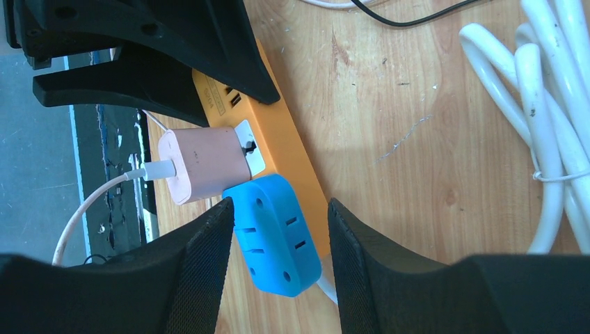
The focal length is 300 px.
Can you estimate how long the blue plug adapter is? 6.5 cm
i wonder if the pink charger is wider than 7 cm No
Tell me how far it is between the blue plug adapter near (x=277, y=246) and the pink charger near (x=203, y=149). 7.0 cm
